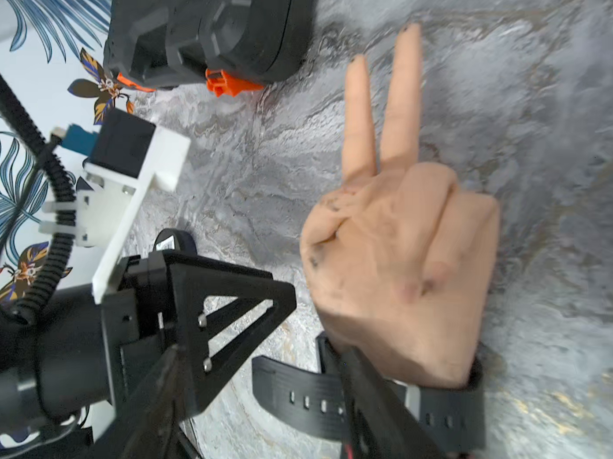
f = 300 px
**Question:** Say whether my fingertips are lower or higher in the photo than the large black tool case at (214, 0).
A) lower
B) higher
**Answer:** A

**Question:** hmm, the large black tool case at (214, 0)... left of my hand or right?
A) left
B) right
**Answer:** A

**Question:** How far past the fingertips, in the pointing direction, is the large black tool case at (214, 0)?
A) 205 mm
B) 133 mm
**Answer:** A

